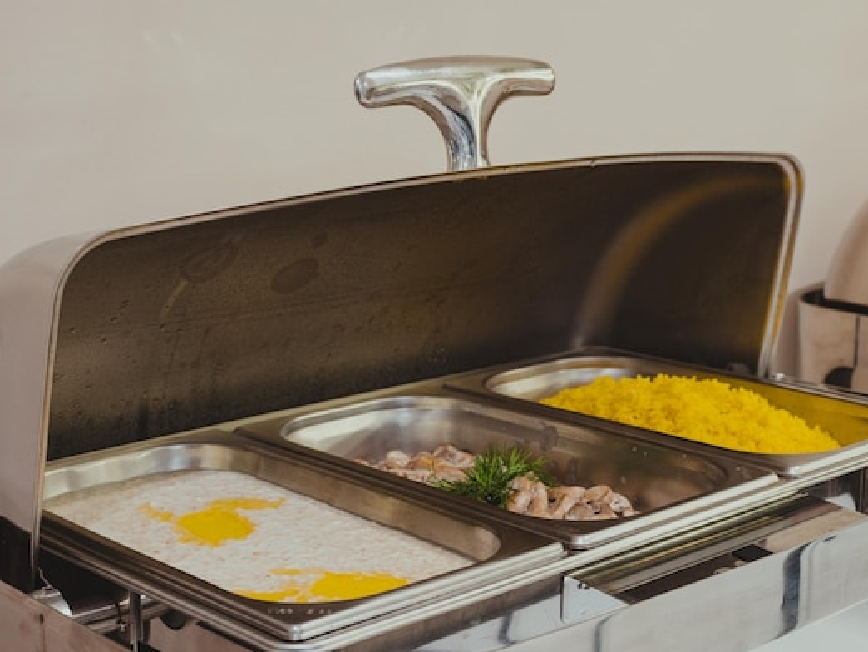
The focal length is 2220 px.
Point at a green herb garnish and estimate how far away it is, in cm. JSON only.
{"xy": [498, 474], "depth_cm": 119.4}
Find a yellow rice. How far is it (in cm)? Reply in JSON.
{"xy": [695, 411], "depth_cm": 129.3}
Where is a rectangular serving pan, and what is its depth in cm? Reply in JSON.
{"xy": [536, 434], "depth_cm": 128.3}
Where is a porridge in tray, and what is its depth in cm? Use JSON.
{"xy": [256, 538], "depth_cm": 111.3}
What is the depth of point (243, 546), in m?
1.104
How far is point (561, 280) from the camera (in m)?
1.412
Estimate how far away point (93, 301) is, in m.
1.139
